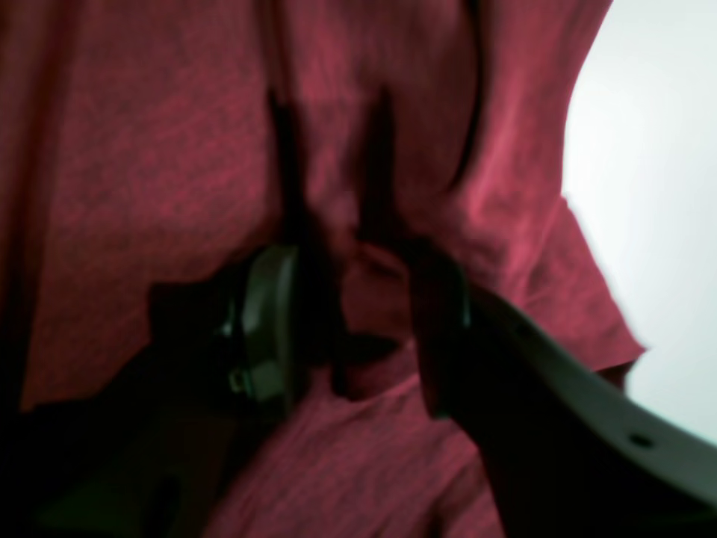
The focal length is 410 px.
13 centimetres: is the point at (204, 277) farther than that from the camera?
no
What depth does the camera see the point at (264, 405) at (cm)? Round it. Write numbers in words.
nine centimetres
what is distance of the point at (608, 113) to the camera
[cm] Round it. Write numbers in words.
fifteen centimetres
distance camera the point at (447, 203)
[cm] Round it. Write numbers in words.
eleven centimetres
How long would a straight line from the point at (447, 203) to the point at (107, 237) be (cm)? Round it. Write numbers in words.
eight centimetres
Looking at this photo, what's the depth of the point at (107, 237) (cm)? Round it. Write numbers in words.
nine centimetres
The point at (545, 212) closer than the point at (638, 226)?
yes
